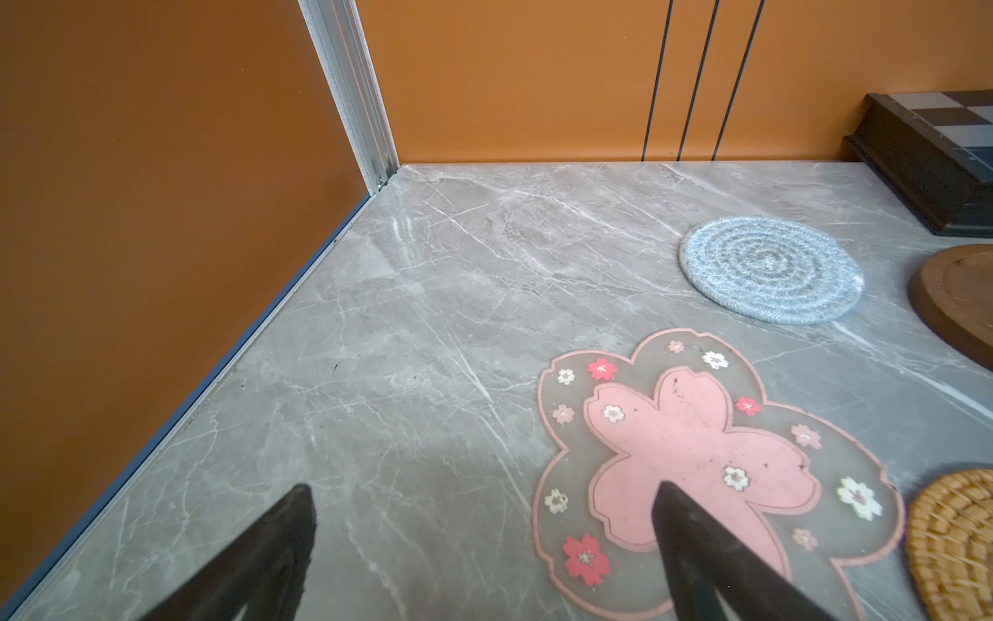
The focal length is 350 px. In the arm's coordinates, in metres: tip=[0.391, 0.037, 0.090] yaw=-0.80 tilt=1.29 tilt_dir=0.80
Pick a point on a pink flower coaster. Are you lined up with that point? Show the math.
Pink flower coaster: pixel (677, 417)
Going straight down, the gripper lands at: (500, 578)
Error right in the image ~ 0.095 m
Error up in the image ~ 0.060 m
Image right, in the arm's axes = (cos(yaw), sin(yaw)) = (cos(-0.80), sin(-0.80)) = (0.697, -0.717)
Image up, in the arm's axes = (-sin(yaw), cos(yaw)) = (0.717, 0.697)
Move = error right * image right + error up * image up = 0.095 * (0.697, -0.717) + 0.060 * (0.717, 0.697) = (0.109, -0.026) m
New position = tip + move = (0.391, 0.037) + (0.109, -0.026) = (0.500, 0.011) m
Distance to move = sqrt(0.109**2 + (-0.026)**2) = 0.112 m
Lined up (within 0.02 m)? 0.112 >= 0.02, so no
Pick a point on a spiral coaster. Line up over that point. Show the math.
Spiral coaster: pixel (767, 266)
Going straight down, the gripper lands at: (500, 578)
Error right in the image ~ 0.191 m
Error up in the image ~ 0.156 m
Image right, in the arm's axes = (cos(yaw), sin(yaw)) = (cos(-0.80), sin(-0.80)) = (0.697, -0.717)
Image up, in the arm's axes = (-sin(yaw), cos(yaw)) = (0.717, 0.697)
Move = error right * image right + error up * image up = 0.191 * (0.697, -0.717) + 0.156 * (0.717, 0.697) = (0.245, -0.028) m
New position = tip + move = (0.391, 0.037) + (0.245, -0.028) = (0.636, 0.009) m
Distance to move = sqrt(0.245**2 + (-0.028)**2) = 0.247 m
Already lined up (within 0.02 m)? 0.247 >= 0.02, so no
